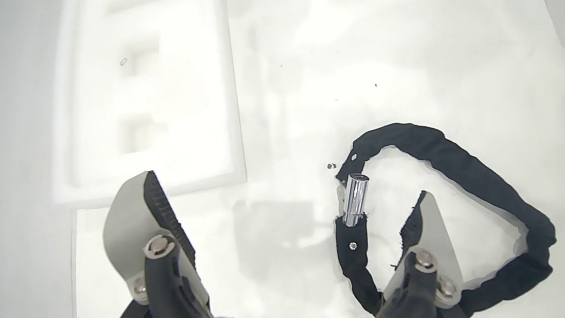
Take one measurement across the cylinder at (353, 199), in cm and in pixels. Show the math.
Actual size ≈ 5.0 cm
Edge pixels: (349, 226), (358, 173)
Apparent size = √((358 − 349)² + (226 − 173)²) = 54 px
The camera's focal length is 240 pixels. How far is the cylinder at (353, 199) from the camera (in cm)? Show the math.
Distance from the camera = focal length × actual size ÷ apparent size = 240 × 5.0 ÷ 54 = 22.2 cm
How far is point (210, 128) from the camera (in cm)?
23.9
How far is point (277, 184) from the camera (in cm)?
26.6
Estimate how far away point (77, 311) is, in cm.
26.5
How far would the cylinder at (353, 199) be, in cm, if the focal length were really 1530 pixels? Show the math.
Distance from the camera = focal length × actual size ÷ apparent size = 1530 × 5.0 ÷ 54 = 141.7 cm
